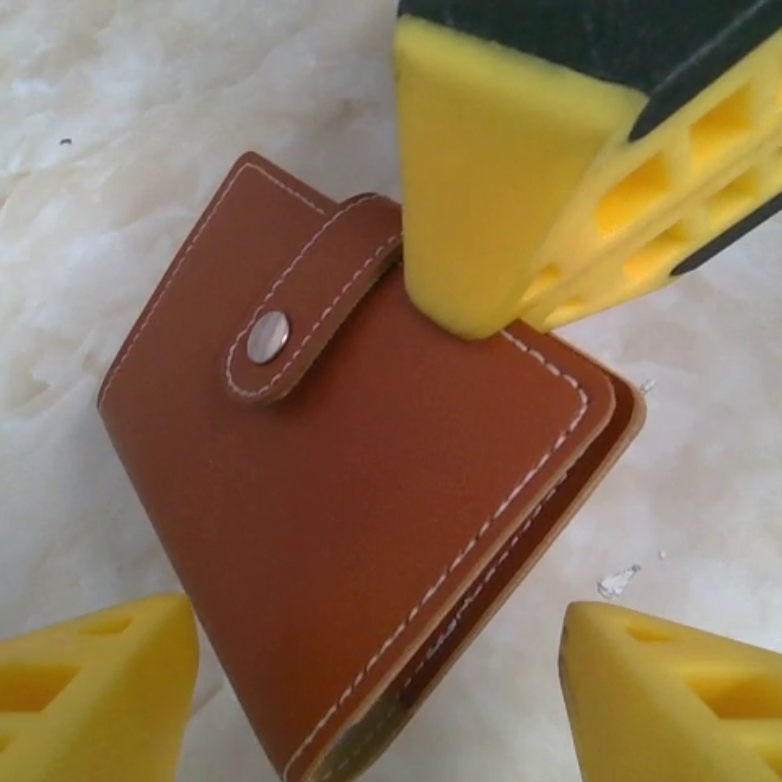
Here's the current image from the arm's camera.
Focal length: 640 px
Would you be wrong to say the silver stud is in neither the centre nor the left of the picture? Answer in JSON.
Answer: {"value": "yes"}
A person stands in front of the camera, facing it. Which of their hands, right or left, is farther from the silver stud? Answer in JSON.
Answer: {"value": "left"}
